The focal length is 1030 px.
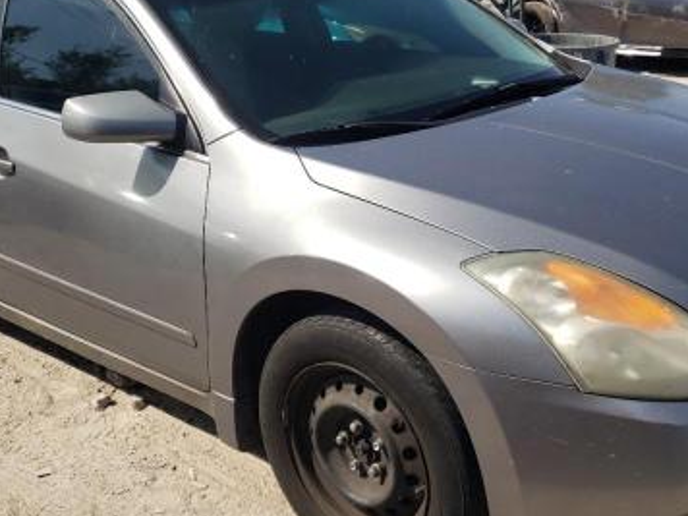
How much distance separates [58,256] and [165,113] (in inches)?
29.4

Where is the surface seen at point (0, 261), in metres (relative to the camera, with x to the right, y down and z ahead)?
(-1.22, 0.01, 3.72)

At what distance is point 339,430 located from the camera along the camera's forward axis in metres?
2.70

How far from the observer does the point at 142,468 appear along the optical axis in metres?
3.39

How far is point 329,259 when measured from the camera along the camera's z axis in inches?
99.0

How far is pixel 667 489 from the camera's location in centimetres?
216

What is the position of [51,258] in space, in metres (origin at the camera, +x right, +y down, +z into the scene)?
(-0.96, 0.00, 3.44)

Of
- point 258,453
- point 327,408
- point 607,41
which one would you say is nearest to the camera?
point 327,408

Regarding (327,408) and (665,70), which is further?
(665,70)

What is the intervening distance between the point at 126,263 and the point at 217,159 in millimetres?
487

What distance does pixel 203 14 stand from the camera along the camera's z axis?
322cm

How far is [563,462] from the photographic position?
2.23 metres

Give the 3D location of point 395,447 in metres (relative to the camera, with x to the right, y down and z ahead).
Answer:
(0.13, 0.46, 2.52)

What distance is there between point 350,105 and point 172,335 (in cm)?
86

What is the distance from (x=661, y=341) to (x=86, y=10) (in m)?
2.18

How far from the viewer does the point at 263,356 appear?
290 centimetres

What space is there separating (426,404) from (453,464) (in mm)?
149

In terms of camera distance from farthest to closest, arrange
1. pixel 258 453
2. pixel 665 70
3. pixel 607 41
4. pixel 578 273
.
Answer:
pixel 665 70 > pixel 607 41 > pixel 258 453 > pixel 578 273

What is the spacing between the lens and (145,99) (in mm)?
2957

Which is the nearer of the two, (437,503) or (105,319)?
(437,503)

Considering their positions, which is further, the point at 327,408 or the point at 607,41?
the point at 607,41

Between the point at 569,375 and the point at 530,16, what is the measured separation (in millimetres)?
9671

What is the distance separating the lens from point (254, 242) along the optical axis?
8.91 feet
